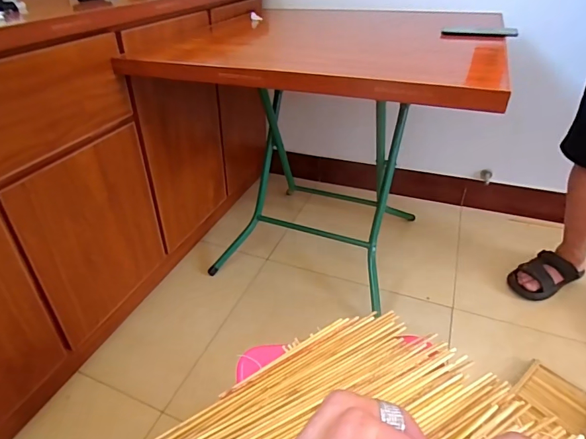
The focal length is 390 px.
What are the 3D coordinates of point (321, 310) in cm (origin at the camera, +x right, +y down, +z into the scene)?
(7.7, 26.3, 116.2)

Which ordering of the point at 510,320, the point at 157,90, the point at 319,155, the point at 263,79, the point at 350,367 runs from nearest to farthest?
1. the point at 350,367
2. the point at 263,79
3. the point at 157,90
4. the point at 510,320
5. the point at 319,155

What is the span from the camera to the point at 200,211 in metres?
1.34

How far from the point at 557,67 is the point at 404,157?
0.55 metres

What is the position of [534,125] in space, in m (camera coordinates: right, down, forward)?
(0.825, -0.326, 1.424)

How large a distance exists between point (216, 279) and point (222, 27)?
79.0 cm

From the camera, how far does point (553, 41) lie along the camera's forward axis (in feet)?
4.32

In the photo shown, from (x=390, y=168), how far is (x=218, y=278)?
0.63m

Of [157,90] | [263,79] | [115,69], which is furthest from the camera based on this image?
[157,90]

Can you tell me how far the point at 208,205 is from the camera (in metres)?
1.39

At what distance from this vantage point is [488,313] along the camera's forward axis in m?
1.17

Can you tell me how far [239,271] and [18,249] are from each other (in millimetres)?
667

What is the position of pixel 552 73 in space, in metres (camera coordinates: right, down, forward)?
(0.840, -0.481, 1.346)

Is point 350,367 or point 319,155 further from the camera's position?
point 319,155

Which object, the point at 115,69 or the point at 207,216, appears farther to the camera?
the point at 207,216

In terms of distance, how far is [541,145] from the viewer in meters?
1.42

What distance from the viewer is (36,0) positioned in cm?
119.8

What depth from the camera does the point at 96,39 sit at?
805 millimetres

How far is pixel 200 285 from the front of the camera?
1.21 meters

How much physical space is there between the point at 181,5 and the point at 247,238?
0.72m

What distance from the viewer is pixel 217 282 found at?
48.76 inches

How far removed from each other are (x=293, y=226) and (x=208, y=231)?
1.240ft

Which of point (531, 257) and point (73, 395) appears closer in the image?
point (73, 395)
